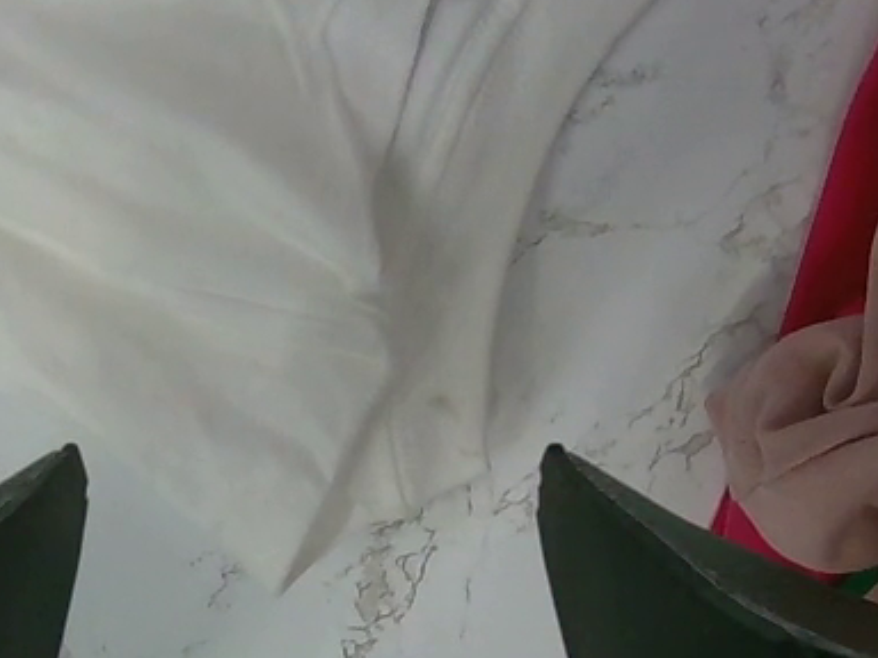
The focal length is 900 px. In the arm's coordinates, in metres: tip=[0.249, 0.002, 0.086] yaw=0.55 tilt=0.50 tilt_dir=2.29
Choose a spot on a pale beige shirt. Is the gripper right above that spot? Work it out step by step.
Pale beige shirt: at (876, 398)
Going straight down, the gripper lands at: (339, 325)
Gap right in the image ≈ 0.105 m
Gap up in the image ≈ 0.003 m
Image right, in the arm's axes = (cos(yaw), sin(yaw)) = (cos(0.55), sin(0.55)) = (0.853, 0.523)
Image up, in the arm's axes = (-sin(yaw), cos(yaw)) = (-0.523, 0.853)
Move = gap right × image right + gap up × image up = 0.105 × (0.853, 0.523) + 0.003 × (-0.523, 0.853) = (0.088, 0.057) m
New position = tip + move = (0.249, 0.002) + (0.088, 0.057) = (0.337, 0.059) m
Distance to move = √(0.088² + 0.057²) = 0.105 m
Lined up (within 0.02 m)? 0.105 ≥ 0.02, so no
